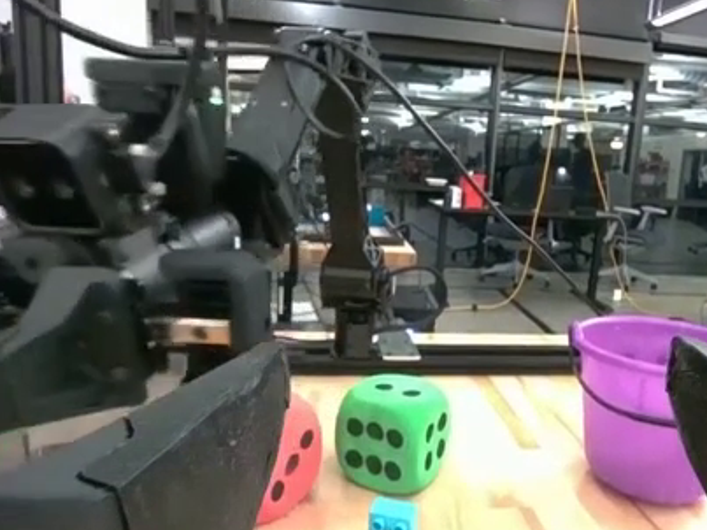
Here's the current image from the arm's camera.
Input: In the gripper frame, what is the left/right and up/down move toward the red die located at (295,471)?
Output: It's 11.9 cm left and 24.2 cm down in the gripper's frame.
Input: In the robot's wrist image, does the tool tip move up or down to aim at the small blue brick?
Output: I'd say down.
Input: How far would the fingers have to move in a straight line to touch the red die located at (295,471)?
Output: Distance is 37.7 cm.
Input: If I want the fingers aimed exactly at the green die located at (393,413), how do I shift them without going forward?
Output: I'd say 4.5 cm left and 21.4 cm down.
